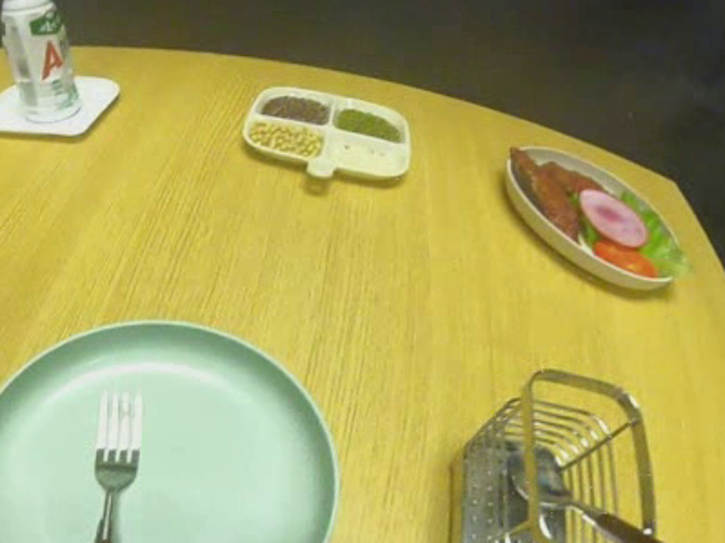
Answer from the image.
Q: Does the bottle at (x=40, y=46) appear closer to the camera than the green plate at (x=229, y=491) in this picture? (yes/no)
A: no
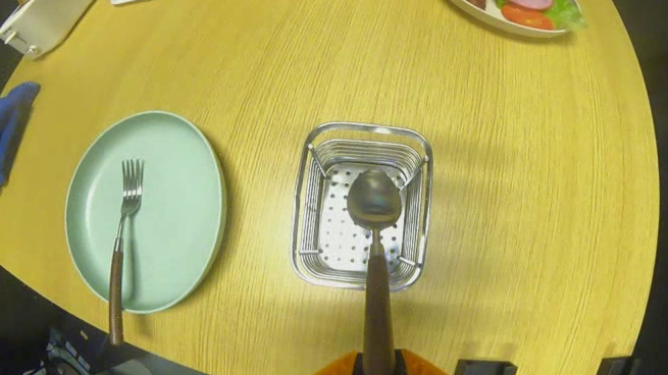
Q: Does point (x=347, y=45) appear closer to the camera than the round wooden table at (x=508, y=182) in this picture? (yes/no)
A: no
